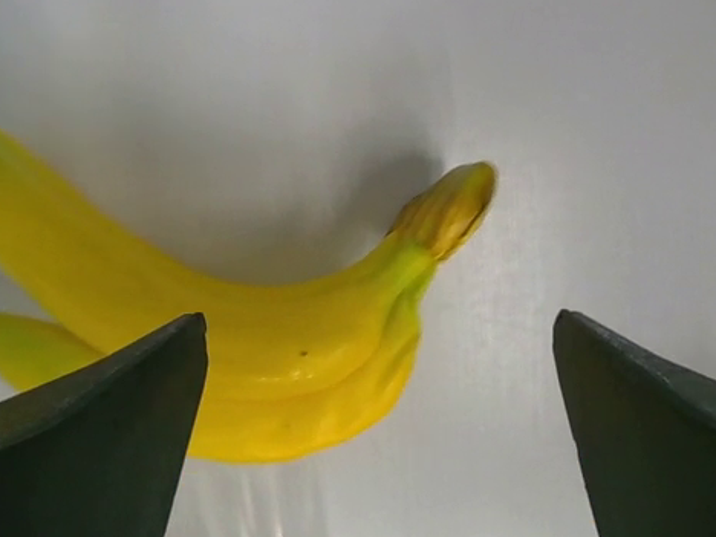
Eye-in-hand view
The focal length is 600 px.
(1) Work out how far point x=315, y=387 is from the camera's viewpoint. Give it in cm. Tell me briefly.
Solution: 20.6 centimetres.
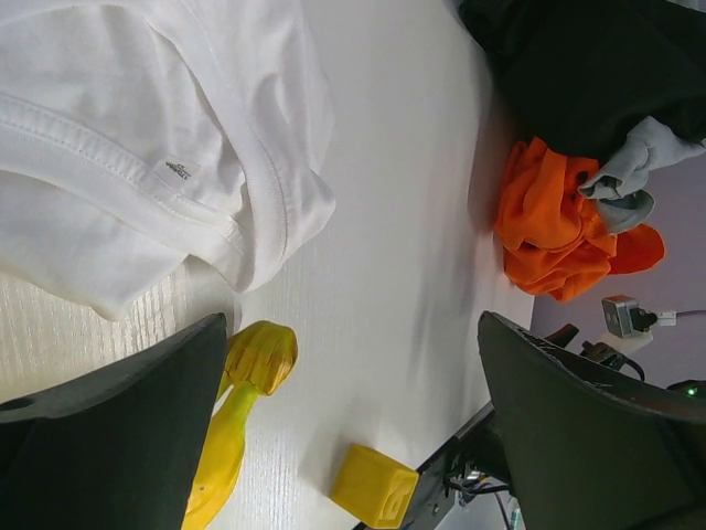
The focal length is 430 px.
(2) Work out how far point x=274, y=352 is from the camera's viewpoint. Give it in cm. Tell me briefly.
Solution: 25.0 centimetres.
